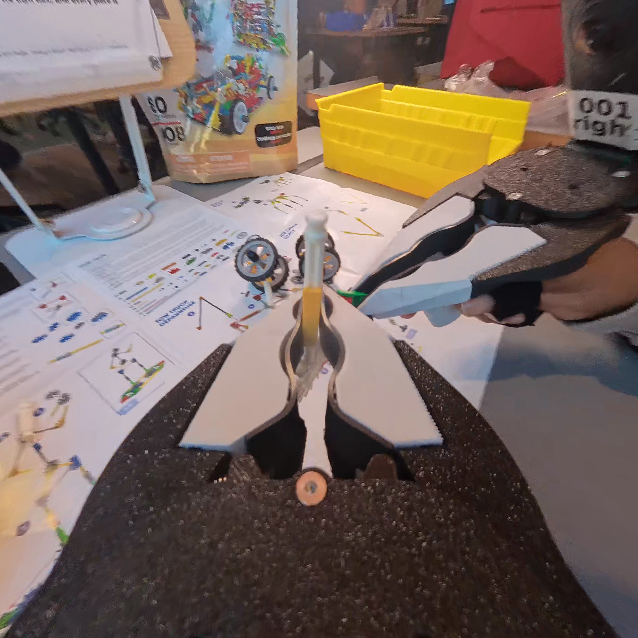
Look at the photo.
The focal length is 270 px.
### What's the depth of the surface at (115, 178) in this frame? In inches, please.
Approximately 83.3in

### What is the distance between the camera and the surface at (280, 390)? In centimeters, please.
Approximately 7.7cm

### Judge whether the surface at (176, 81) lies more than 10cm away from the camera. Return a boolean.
True

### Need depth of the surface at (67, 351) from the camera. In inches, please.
Approximately 9.3in

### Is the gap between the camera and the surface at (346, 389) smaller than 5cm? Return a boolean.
False

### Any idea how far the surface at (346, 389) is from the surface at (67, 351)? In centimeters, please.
Approximately 27.9cm

